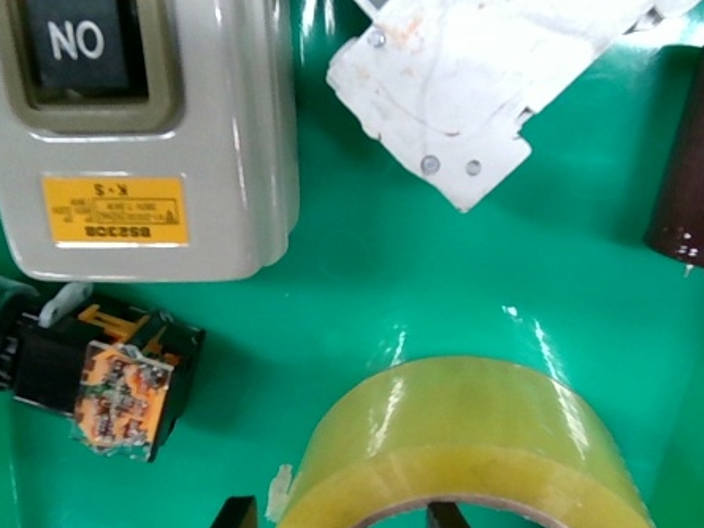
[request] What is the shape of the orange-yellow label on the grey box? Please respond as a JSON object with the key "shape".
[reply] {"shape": "rectangle"}
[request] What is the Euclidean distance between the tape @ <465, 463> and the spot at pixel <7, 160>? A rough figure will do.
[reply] Straight line: 118 millimeters.
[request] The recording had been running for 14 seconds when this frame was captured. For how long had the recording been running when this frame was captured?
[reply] 14 seconds
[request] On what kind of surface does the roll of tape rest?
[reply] The roll of tape rests on a glossy green surface.
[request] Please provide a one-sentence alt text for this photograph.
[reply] A grey switch box, a white metal piece, a dark cylinder, a black and orange component and a roll of yellowish tape lie on a green surface.
